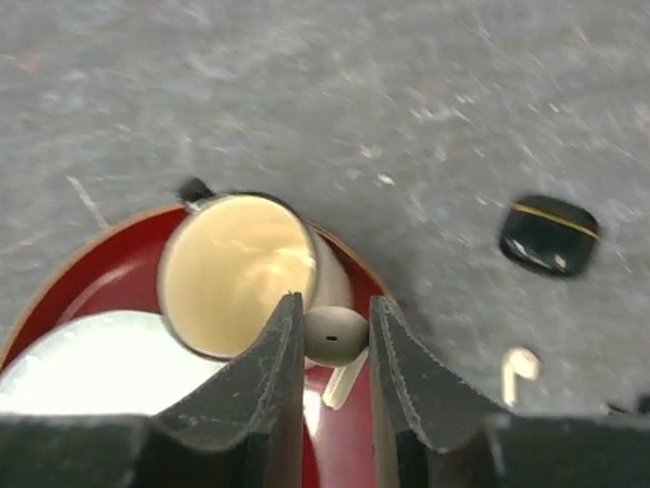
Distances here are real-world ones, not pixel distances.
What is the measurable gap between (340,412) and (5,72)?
1.399 ft

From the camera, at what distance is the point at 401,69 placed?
16.11 inches

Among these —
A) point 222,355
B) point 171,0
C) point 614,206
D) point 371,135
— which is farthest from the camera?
point 171,0

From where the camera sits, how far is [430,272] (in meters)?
0.362

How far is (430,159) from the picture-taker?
383 millimetres

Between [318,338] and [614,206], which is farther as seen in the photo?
[614,206]

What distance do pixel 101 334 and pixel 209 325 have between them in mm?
86

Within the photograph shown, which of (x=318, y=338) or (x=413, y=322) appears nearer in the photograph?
(x=318, y=338)

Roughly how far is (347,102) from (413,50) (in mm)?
60

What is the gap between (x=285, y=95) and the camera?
0.431m

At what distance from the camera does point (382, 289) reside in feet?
1.120

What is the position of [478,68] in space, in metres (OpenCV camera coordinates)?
(0.104, -0.120, 0.392)

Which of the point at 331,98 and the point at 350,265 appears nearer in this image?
the point at 350,265

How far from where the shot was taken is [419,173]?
1.256ft

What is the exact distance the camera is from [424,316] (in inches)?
13.98

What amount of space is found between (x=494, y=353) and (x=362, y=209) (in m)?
0.124

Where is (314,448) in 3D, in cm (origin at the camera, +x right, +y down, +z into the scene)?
(-0.6, 11.9, 34.5)

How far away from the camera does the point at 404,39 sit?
0.415 meters

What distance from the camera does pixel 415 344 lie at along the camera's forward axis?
4.32 inches

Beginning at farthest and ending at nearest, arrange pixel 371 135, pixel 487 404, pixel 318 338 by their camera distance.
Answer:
pixel 371 135 > pixel 318 338 > pixel 487 404

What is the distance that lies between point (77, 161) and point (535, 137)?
1.138 feet

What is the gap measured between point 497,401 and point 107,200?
0.314 m

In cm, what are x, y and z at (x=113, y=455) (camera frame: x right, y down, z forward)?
(-1.2, 1.2, 3.3)
